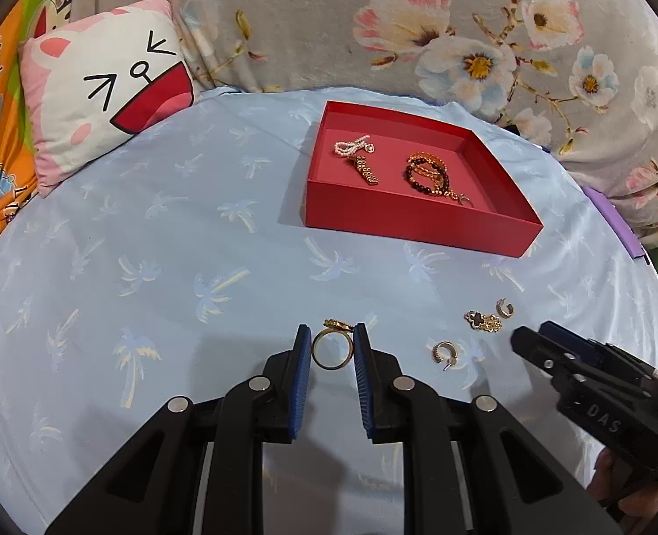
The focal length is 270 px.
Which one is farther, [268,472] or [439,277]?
[439,277]

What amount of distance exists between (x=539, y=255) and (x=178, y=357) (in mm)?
376

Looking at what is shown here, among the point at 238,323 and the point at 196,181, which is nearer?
the point at 238,323

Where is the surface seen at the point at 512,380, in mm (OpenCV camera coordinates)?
(138, 87, 159)

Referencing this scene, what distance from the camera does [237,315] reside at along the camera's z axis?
0.579 feet

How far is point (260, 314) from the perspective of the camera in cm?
18.0

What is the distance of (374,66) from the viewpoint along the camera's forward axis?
0.433 meters

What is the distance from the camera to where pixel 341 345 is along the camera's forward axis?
0.171m

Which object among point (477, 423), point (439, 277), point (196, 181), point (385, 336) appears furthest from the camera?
point (196, 181)

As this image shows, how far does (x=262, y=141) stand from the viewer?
336 millimetres

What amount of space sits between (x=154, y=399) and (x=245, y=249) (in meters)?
0.137

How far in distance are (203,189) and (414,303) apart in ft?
0.780

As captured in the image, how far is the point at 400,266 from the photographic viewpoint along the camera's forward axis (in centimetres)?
22.3

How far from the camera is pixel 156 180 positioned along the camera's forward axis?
26.9 centimetres

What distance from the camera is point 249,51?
405 millimetres

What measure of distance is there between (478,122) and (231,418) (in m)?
0.615

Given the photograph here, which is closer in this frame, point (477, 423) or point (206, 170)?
point (477, 423)

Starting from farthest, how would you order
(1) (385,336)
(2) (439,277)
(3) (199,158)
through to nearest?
(3) (199,158) > (2) (439,277) > (1) (385,336)

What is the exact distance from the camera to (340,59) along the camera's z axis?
426mm

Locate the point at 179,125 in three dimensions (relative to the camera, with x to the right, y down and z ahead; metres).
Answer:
(-0.251, -0.234, 0.359)

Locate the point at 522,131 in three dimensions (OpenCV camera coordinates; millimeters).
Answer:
(470, -326, 477)

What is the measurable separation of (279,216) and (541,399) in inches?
11.09

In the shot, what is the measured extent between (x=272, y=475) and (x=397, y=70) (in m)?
0.624
